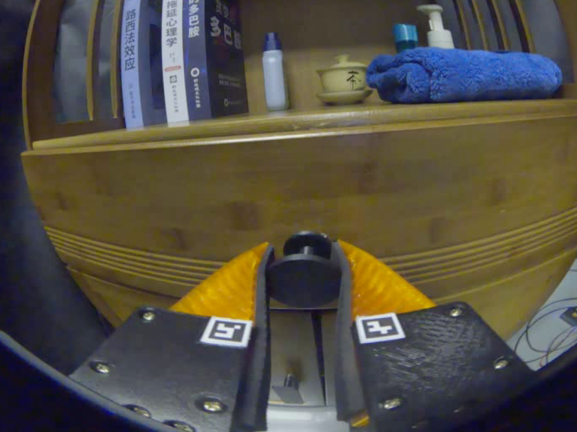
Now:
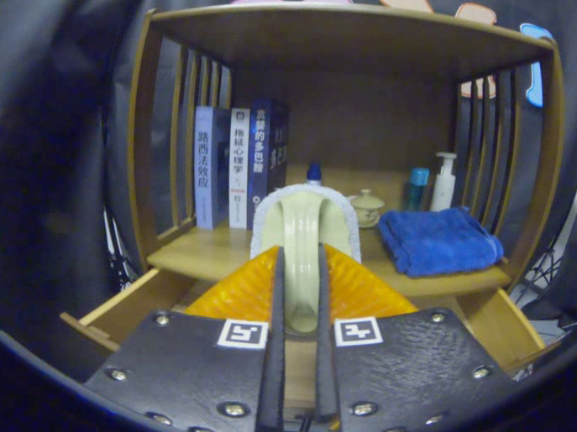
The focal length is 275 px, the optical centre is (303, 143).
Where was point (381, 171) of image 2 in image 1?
[356, 46]
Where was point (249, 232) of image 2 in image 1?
[189, 120]
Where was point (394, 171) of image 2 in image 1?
[371, 44]
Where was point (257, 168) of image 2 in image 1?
[193, 32]
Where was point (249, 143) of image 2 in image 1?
[182, 10]
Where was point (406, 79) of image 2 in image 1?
out of view
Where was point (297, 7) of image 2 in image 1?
out of view
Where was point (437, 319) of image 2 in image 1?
on the gripper
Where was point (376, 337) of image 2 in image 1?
on the gripper
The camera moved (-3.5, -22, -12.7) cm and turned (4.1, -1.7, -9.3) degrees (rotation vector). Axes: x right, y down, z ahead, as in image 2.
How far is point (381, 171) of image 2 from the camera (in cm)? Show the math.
In image 1: (356, 46)
Lens distortion: too large to triangulate
Depth ≈ 61.6 cm
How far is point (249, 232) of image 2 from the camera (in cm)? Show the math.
In image 1: (189, 120)
Lens distortion: too large to triangulate
Depth ≈ 47.2 cm
